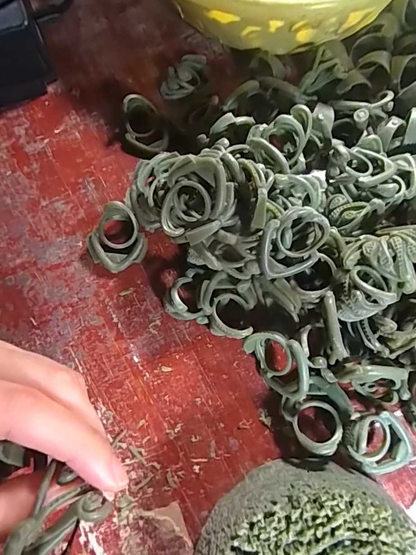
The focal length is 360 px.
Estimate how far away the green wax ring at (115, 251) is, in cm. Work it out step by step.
Opposite edges: (107, 203), (138, 263)
Real size ~ 4.0 cm
Apparent size = sqrt((138 - 107)**2 + (263 - 203)**2) = 68 px
Distance from the camera = focal length * real size / apparent size = 360 * 4.0 / 68 = 21.2 cm
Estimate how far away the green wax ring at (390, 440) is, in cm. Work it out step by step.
Opposite edges: (362, 415), (392, 471)
Real size ~ 3.1 cm
Apparent size = sqrt((392 - 362)**2 + (471 - 415)**2) = 64 px
Distance from the camera = focal length * real size / apparent size = 360 * 3.1 / 64 = 17.4 cm
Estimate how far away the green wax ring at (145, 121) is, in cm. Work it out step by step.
Opposite edges: (145, 97), (145, 157)
Real size ~ 3.9 cm
Apparent size = 157 - 97 = 60 px
Distance from the camera = focal length * real size / apparent size = 360 * 3.9 / 60 = 23.4 cm
